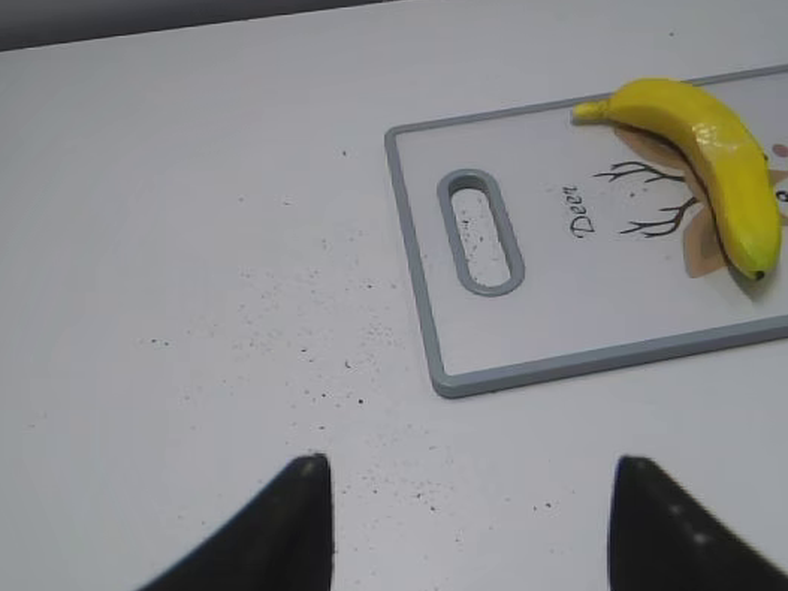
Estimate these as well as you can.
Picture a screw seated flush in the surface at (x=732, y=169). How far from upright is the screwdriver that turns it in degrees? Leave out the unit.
11
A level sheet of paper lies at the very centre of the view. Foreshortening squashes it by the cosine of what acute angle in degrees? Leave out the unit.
40
